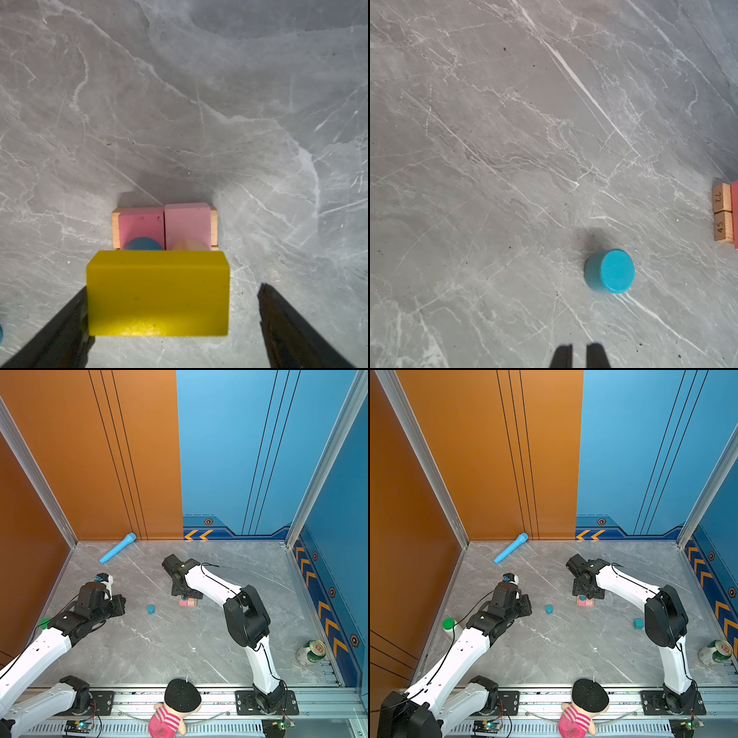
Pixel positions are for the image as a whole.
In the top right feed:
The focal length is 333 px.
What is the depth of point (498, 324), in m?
0.228
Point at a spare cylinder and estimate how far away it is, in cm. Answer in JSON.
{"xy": [610, 270], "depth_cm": 23.6}
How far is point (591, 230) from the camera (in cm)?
27.2
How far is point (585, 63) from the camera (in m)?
0.319
